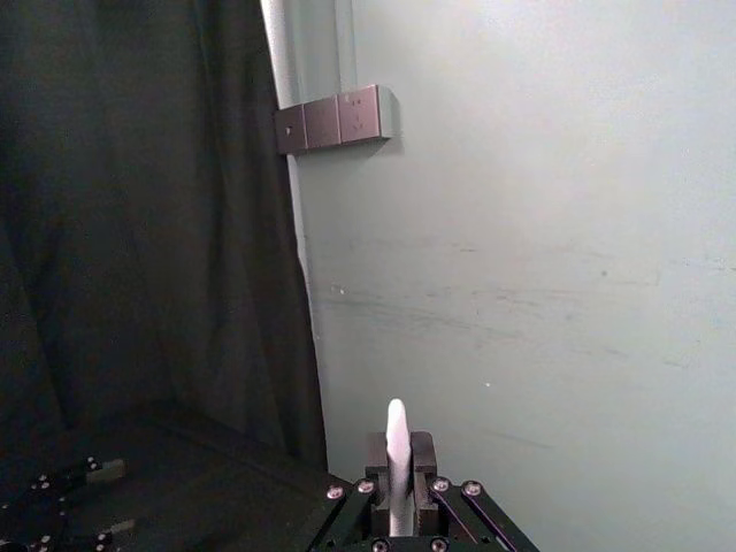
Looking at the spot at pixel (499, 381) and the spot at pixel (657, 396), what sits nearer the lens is the spot at pixel (657, 396).
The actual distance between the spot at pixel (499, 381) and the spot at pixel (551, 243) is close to 25.4 cm.
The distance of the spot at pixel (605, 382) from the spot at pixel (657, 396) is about 6.7 cm.
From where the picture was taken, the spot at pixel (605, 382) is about 67.0 cm away.
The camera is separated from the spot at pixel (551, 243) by 67.6 cm.
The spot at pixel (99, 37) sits 76.5 cm from the camera.
